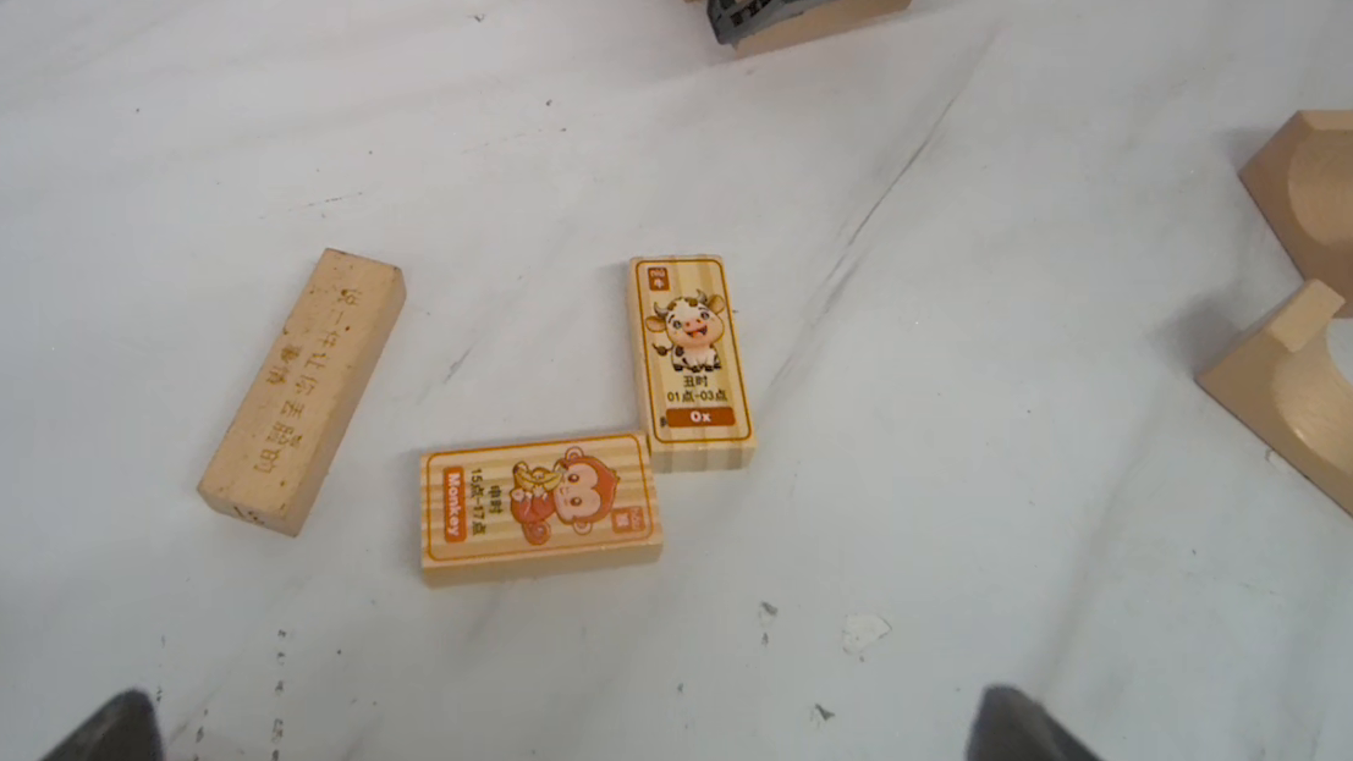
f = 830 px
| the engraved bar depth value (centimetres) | 22 |
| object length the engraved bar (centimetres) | 8 |
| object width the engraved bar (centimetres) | 3 |
